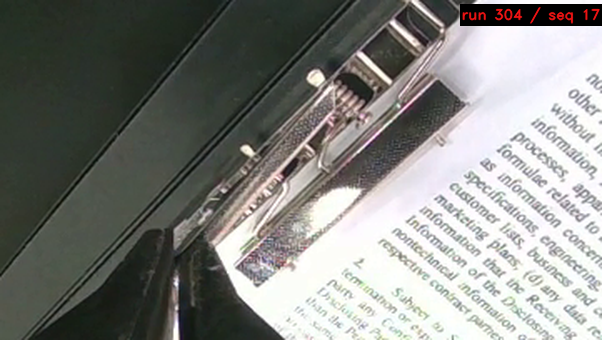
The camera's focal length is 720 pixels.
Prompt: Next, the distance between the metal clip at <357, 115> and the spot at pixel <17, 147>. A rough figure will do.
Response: Approx. 4 inches

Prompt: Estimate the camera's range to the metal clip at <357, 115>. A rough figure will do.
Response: Approx. 6 inches

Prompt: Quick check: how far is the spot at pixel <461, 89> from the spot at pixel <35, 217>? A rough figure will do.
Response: Approx. 5 inches

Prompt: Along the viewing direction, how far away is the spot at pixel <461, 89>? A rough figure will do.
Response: Approx. 6 inches

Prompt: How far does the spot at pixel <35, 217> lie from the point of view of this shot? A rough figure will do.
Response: Approx. 7 inches

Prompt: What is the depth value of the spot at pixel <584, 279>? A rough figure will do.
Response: Approx. 7 inches

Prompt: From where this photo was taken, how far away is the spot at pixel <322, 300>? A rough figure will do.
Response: Approx. 7 inches

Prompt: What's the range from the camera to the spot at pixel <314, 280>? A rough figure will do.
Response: Approx. 7 inches

